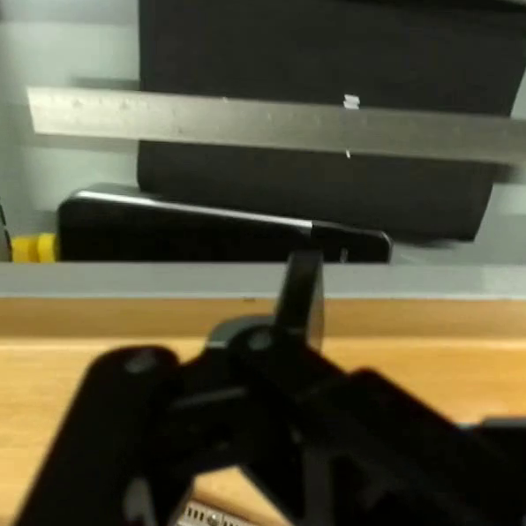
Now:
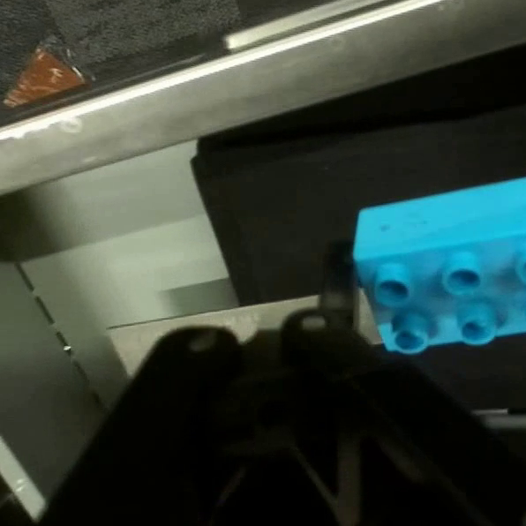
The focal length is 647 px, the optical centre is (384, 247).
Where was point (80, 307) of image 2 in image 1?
[0, 72]
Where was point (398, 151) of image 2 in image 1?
[287, 6]
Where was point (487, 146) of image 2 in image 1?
[343, 21]
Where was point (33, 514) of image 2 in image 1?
out of view
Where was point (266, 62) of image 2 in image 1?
out of view
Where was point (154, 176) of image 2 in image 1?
out of view
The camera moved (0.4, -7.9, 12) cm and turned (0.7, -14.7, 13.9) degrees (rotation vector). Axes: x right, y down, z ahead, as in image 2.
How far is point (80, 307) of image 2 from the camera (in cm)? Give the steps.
In image 1: (0, 72)
Lens distortion: small
Corrected for the turn = (0, 72) rotated by (-0.7, 14.7, -13.9) degrees = (173, 167)
Parallax in y = 167 - 307 = -140 px
Pixels from centre = 167 - 247 = -80 px
Depth = (focal length · move down - pixels from centre · move ahead) / parallax = (647 · (-7.9) - (-80) · 12) / (-140) = (-5111.3 - (-960)) / (-140) = -4151.3 / (-140) = 29.7 cm
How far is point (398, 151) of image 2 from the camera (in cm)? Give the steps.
In image 1: (287, 6)
Lens distortion: small
Corrected for the turn = (287, 6) rotated by (-0.7, 14.7, -13.9) degrees = (399, 29)
Parallax in y = 29 - 151 = -122 px
Pixels from centre = 29 - 247 = -218 px
Depth = (focal length · move down - pixels from centre · move ahead) / parallax = (647 · (-7.9) - (-218) · 12) / (-122) = (-5111.3 - (-2616)) / (-122) = -2495.3 / (-122) = 20.5 cm
